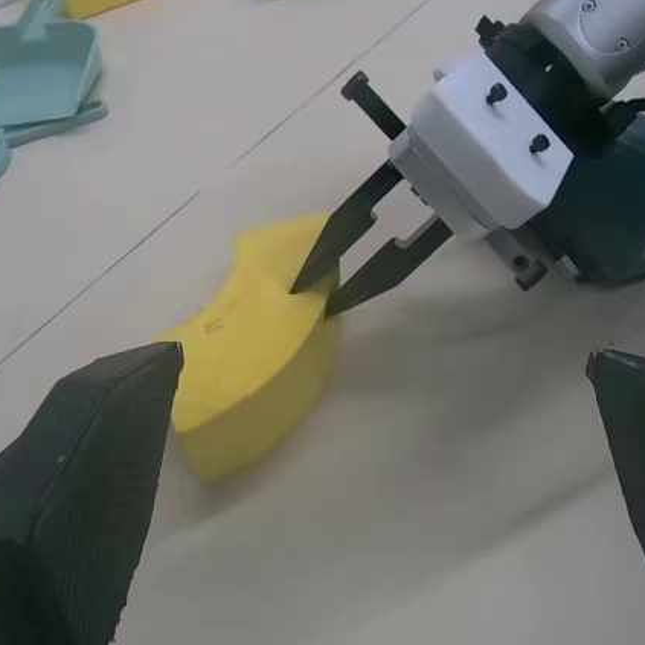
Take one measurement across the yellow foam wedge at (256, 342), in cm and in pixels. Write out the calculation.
Physical span ≈ 6.5 cm
Edges: (207, 304), (320, 392)
Span in pixels = √((320 − 207)² + (392 − 304)²) = 143 px
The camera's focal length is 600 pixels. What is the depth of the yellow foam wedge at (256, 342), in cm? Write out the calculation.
Depth = focal length × physical span / span in pixels = 600 × 6.5 / 143 = 27.3 cm
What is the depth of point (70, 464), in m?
0.06
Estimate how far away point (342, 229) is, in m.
0.26
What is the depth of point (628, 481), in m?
0.09
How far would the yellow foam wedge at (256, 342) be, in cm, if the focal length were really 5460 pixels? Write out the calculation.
Depth = focal length × physical span / span in pixels = 5460 × 6.5 / 143 = 248.2 cm
